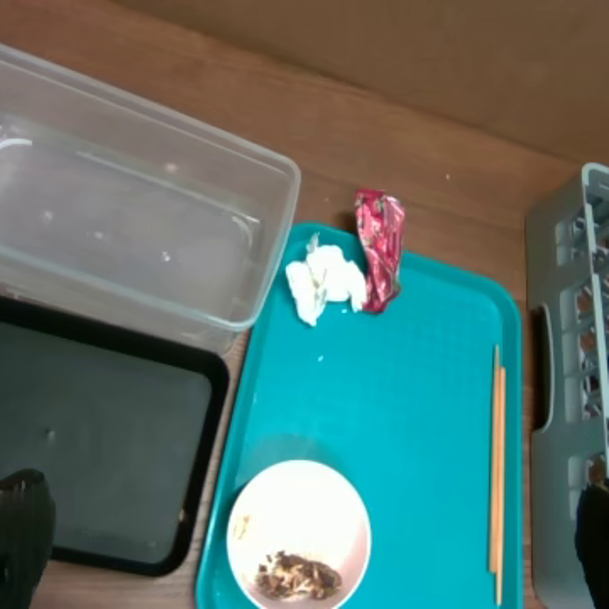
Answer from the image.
Input: Tell me the horizontal and vertical moves to align the end effector with the bowl at (x=300, y=515). Give it in m. No need to be exact.
Output: 0.02m left and 0.30m down
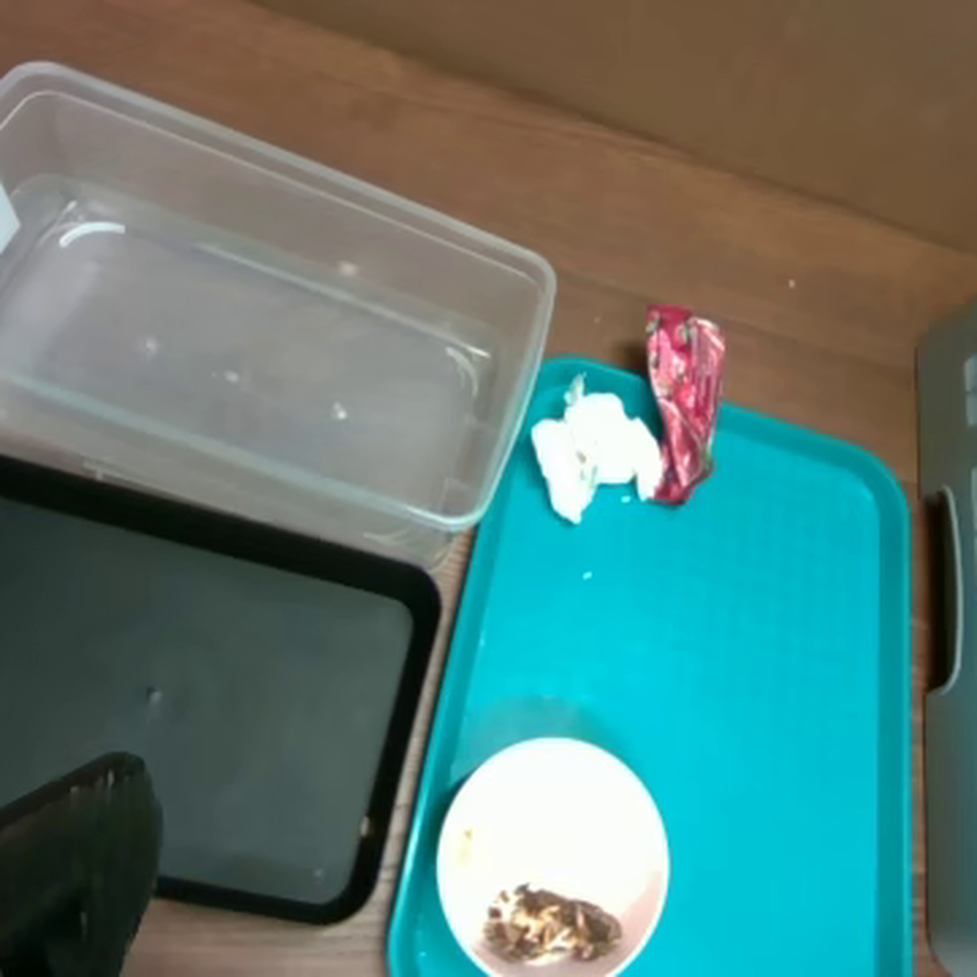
Input: Tell me the horizontal and vertical moves to align the end effector with the bowl at (x=554, y=826). Give it in m. No need to be exact.
Output: 0.02m left and 0.30m down
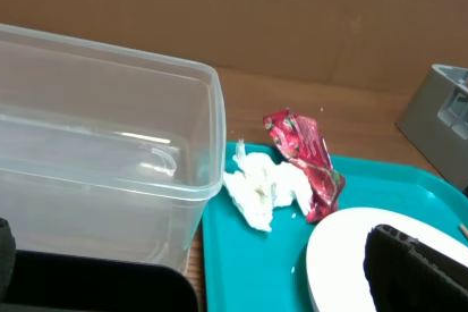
Input: Tell me the horizontal and vertical moves to align the end effector with the teal tray at (x=252, y=256). Give it in m. No need to be exact.
Output: 0.05m right and 0.17m down
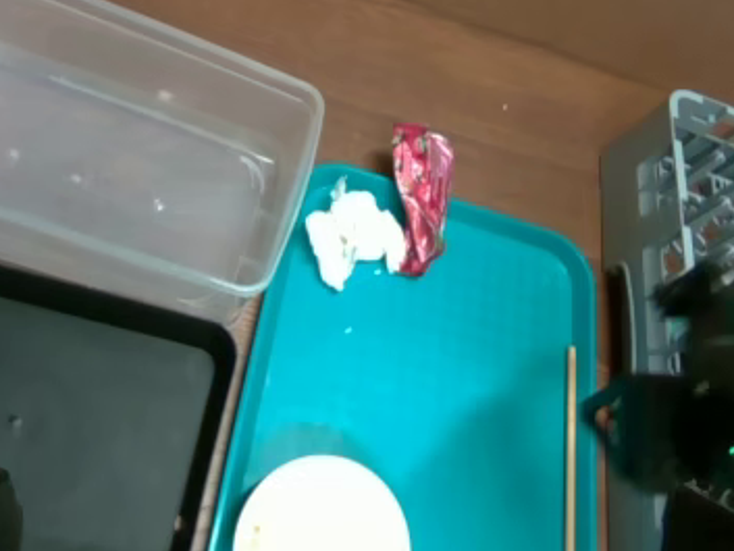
Input: Tell me the horizontal and vertical moves to align the end effector with the bowl at (x=323, y=522). Give it in m. No need to be exact.
Output: 0.02m left and 0.30m down
